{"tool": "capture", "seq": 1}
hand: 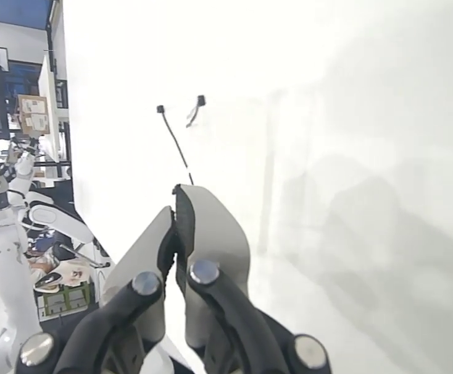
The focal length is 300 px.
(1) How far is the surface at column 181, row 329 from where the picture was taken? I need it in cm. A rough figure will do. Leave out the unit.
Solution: 26
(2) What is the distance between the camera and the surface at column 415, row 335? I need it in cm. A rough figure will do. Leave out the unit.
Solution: 11
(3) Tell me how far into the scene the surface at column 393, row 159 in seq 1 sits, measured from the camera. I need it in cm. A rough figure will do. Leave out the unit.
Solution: 12
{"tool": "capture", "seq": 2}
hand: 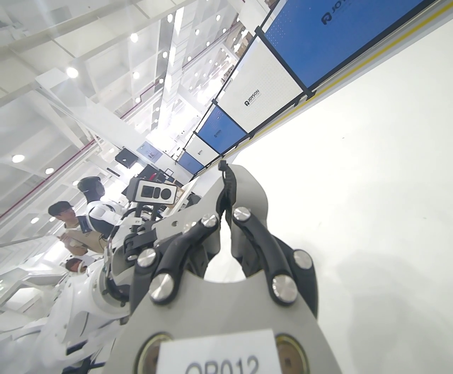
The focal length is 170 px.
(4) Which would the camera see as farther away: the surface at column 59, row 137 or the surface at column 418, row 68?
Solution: surface at column 59, row 137
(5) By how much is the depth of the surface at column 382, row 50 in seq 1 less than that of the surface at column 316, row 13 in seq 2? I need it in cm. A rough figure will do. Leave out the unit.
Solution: 151
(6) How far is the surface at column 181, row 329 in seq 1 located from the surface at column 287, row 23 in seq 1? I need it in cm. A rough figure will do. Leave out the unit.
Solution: 25
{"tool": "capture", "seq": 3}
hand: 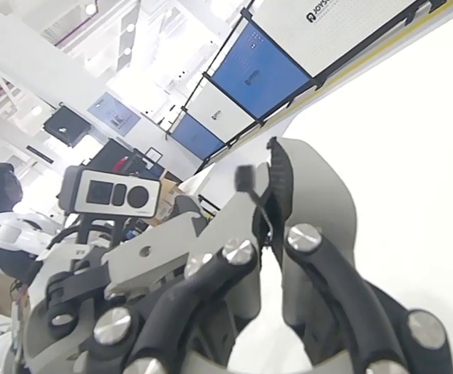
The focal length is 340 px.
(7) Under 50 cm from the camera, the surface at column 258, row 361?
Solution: yes
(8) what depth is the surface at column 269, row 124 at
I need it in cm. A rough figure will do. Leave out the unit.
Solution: 395
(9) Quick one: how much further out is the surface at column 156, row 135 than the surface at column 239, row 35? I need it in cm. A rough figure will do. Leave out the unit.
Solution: 268
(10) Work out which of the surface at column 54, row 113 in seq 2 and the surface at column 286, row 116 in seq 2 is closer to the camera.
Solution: surface at column 286, row 116 in seq 2
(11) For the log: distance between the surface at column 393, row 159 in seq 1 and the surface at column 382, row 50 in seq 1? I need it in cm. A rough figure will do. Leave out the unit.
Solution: 4
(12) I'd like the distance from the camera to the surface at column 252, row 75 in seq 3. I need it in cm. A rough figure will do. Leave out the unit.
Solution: 367
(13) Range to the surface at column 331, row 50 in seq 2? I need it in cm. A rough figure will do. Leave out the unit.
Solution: 179
